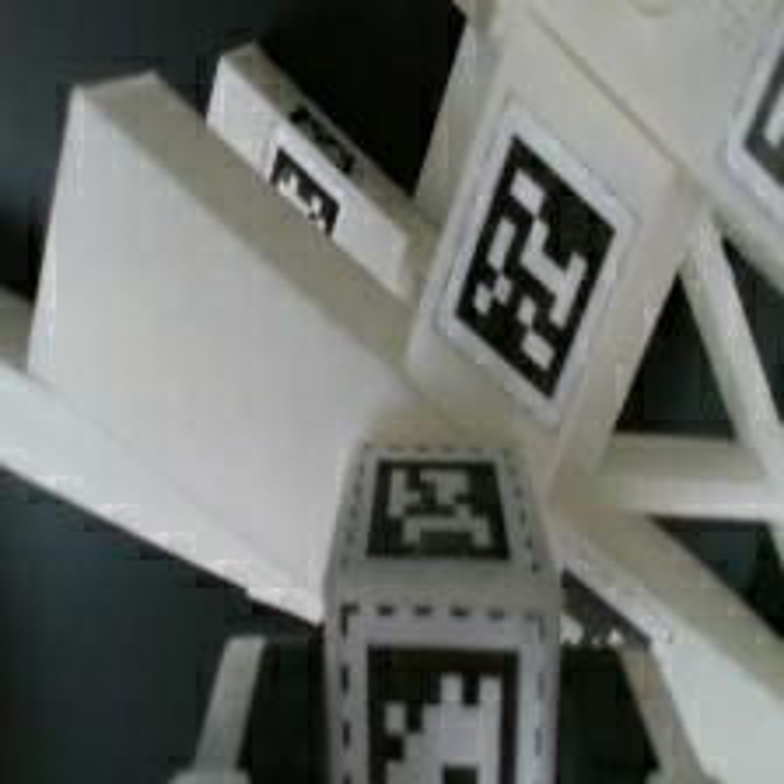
Find the distance between the small tagged white chair block located at (225, 341) and the black-and-white square tag located at (544, 246).
Answer: 6 cm
Can you tell me which is farther away, the small cube located at (446, 593) or the small tagged white chair block located at (225, 341)?
[A] the small cube
[B] the small tagged white chair block
Answer: B
Give me the range from the camera to the black-and-white square tag located at (544, 246).
[A] 15 cm
[B] 10 cm
[C] 22 cm
Answer: B
